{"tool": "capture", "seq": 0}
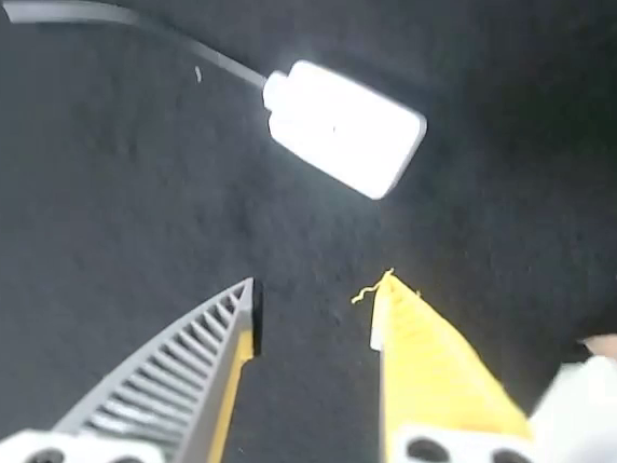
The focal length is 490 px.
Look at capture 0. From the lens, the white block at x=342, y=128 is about 178 mm away.
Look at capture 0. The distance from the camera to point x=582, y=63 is 158 mm.
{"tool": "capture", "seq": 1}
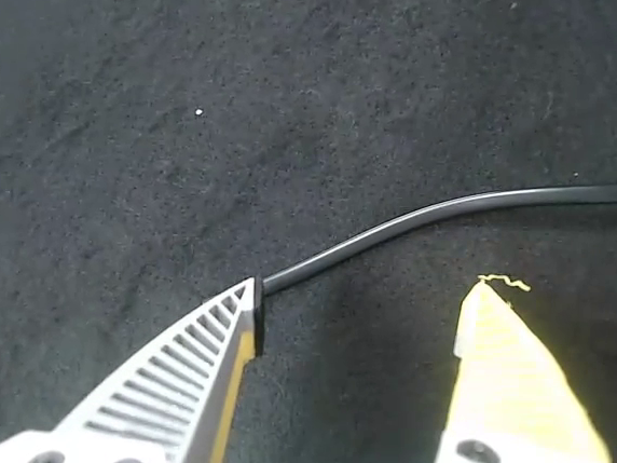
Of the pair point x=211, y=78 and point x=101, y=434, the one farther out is point x=211, y=78.
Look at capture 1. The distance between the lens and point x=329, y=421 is 143 mm.
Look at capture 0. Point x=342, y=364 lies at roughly 213 mm from the camera.
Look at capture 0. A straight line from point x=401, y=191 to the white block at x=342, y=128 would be 33 mm long.
